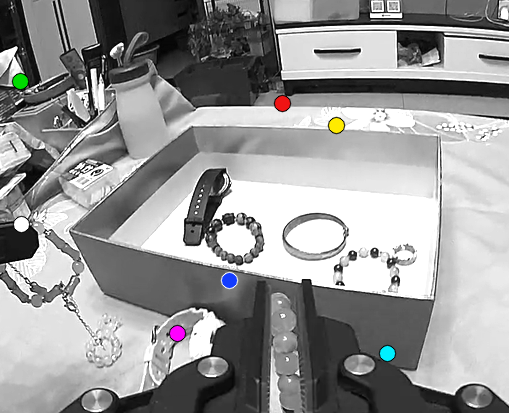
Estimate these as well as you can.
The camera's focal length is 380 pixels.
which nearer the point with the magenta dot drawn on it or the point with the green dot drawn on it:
The point with the magenta dot drawn on it
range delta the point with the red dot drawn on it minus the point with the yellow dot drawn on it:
137.3 cm
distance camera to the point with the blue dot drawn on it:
23.1 cm
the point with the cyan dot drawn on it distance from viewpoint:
21.4 cm
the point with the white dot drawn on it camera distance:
17.4 cm
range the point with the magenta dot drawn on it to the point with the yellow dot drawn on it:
39.9 cm
